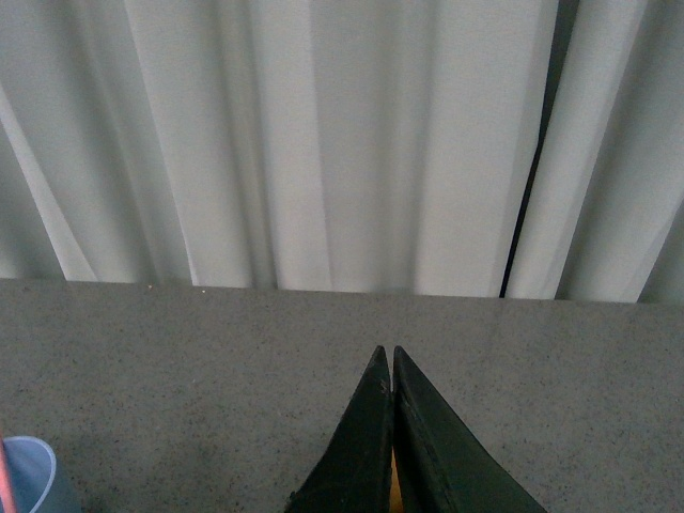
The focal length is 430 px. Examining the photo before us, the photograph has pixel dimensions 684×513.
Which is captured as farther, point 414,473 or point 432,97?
point 432,97

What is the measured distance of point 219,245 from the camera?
573mm

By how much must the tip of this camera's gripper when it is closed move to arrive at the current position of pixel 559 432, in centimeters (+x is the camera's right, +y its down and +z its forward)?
(20.1, 14.1, 30.5)

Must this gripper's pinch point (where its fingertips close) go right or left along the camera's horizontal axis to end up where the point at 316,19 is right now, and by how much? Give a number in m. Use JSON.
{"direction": "left", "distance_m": 0.032}

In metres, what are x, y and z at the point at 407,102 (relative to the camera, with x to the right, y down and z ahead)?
(0.071, -0.174, 0.462)

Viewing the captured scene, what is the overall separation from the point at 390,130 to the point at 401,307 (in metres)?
0.230

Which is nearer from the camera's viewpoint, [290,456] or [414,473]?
[414,473]

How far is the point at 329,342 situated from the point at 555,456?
0.853 feet

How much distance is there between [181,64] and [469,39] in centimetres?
29.2

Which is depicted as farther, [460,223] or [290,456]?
[460,223]

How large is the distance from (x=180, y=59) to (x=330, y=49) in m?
0.156

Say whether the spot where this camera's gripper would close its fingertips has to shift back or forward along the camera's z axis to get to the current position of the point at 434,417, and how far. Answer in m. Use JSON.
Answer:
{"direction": "back", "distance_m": 0.026}

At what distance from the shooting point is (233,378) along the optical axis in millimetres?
467

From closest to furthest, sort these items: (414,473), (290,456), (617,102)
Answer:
(414,473) → (290,456) → (617,102)

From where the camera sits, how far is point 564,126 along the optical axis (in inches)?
18.25

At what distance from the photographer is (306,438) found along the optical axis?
0.404 m

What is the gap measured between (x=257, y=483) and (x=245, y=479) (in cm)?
1.2

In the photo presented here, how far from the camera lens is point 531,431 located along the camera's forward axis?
40.7 centimetres

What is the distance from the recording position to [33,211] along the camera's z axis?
0.595 m

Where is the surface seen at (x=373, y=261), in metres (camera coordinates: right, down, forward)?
(0.042, -0.001, 0.579)

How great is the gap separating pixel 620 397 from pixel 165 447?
46.1 cm

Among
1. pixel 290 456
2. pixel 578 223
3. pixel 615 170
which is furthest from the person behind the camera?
pixel 578 223

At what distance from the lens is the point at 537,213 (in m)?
0.529

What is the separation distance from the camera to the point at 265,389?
455mm

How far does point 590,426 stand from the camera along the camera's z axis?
16.13 inches

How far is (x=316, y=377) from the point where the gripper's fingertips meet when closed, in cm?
38.4

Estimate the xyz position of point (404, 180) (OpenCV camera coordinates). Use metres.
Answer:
(0.076, -0.100, 0.517)
